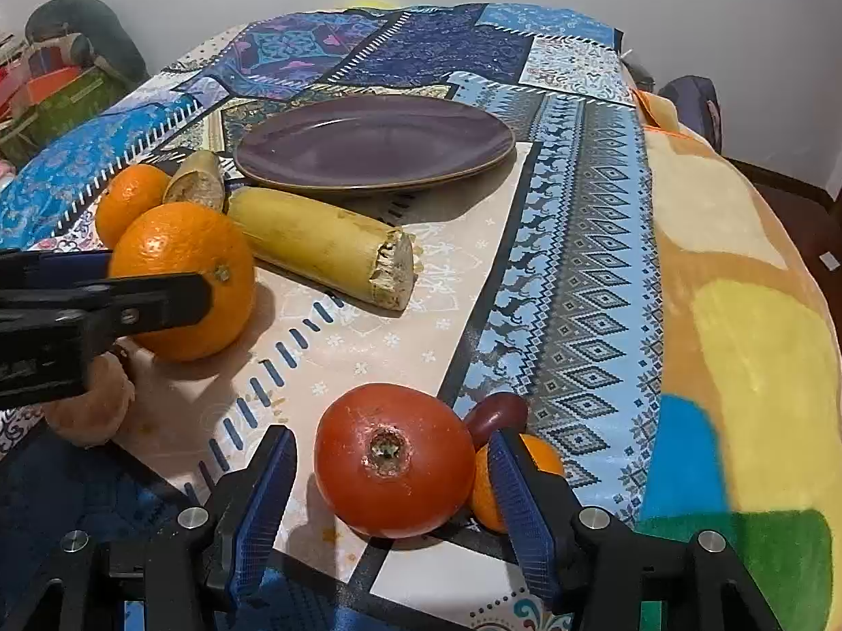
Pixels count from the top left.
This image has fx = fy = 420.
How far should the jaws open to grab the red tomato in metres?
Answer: 0.044 meters
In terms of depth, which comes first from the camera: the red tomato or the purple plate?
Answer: The red tomato
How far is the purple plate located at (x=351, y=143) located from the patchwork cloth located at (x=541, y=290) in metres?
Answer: 0.183 meters
